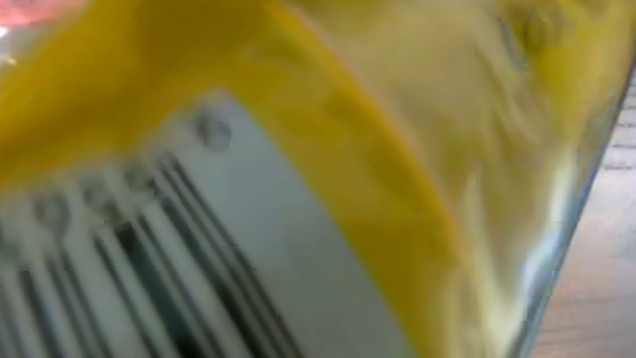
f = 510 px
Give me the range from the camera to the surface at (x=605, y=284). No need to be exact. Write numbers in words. Twenty-seven centimetres.
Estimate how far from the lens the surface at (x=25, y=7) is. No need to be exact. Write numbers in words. Twelve centimetres.
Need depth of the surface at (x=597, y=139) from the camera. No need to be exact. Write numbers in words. Twenty-one centimetres.
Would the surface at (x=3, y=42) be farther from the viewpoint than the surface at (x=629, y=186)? No.
